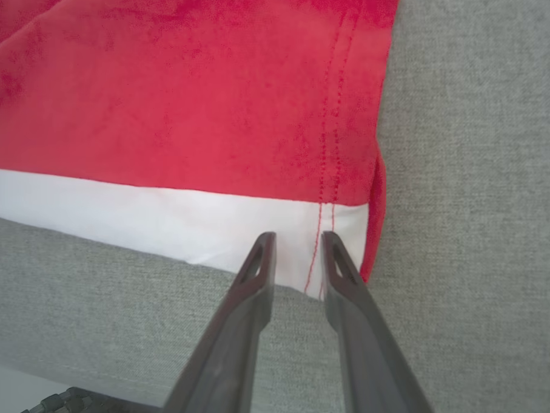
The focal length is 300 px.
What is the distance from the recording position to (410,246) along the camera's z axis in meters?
0.101

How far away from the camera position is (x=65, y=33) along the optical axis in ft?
0.452

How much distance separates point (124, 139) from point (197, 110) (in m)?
0.034

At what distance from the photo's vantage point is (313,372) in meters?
0.115

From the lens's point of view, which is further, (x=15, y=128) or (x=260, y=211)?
(x=15, y=128)

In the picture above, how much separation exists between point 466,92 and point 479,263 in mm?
60

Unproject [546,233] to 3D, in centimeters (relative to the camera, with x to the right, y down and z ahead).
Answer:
(8.9, 0.9, 8.8)

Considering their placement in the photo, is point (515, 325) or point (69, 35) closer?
point (515, 325)

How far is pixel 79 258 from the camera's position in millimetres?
151

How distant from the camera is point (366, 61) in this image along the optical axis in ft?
0.338

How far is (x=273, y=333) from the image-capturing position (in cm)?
11.9

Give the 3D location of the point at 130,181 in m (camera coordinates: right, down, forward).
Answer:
(-0.058, -0.010, 0.127)

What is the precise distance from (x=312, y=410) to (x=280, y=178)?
9.1cm

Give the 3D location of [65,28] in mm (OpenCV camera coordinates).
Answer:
(-92, -78, 137)

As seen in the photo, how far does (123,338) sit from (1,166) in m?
0.097

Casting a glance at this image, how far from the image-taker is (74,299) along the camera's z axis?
152 mm

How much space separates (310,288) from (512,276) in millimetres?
69

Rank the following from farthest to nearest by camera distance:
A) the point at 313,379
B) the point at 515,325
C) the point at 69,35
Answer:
the point at 69,35
the point at 313,379
the point at 515,325

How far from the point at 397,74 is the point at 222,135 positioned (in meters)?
0.070

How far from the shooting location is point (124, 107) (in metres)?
0.131

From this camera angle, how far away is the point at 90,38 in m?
0.136

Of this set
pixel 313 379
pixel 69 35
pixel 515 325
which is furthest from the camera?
pixel 69 35

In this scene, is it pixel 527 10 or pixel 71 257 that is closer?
pixel 527 10
